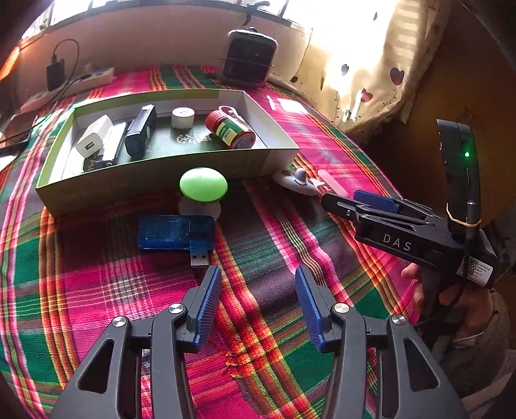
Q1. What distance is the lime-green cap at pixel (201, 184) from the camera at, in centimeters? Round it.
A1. I'd say 13 cm.

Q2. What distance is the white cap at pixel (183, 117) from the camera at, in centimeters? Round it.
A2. I'd say 19 cm.

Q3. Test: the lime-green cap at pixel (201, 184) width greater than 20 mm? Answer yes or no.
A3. Yes.

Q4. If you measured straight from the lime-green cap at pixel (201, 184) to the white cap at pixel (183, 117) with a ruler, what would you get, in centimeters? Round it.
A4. Approximately 12 cm.

